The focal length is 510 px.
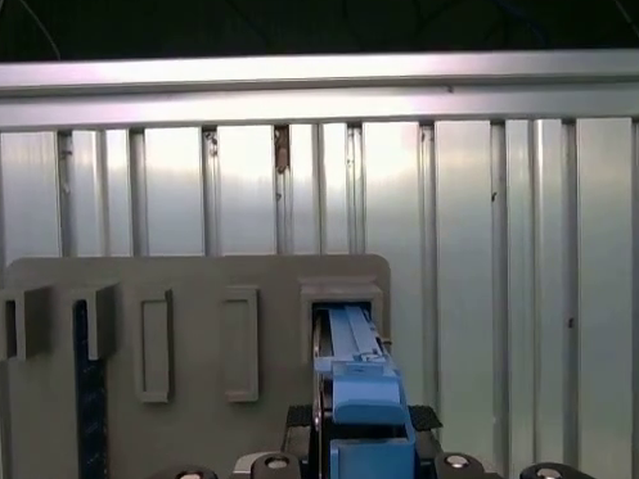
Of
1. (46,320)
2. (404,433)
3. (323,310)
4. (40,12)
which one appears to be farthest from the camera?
(40,12)

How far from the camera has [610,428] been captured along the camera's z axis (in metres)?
0.284

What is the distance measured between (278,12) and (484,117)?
92.7cm

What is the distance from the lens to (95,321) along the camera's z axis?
0.835ft

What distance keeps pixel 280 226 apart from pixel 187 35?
3.134ft

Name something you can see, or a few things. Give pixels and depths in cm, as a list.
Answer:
- blue rail (363, 425): 12.3 cm

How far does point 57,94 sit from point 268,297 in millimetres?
160

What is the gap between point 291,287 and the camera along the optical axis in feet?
0.892

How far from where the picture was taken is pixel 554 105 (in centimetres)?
27.5

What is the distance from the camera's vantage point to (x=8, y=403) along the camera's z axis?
283 millimetres

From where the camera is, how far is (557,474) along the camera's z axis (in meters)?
0.107

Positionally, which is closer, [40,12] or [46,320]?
[46,320]

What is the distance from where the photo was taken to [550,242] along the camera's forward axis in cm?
28.1

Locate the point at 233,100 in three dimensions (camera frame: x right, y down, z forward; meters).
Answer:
(-0.047, -0.076, 0.277)

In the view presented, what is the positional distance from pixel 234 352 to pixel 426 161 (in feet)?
0.479

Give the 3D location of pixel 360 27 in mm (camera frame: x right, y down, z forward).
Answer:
(89, -455, 1085)

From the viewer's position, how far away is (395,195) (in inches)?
11.01

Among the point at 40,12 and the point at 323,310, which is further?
the point at 40,12
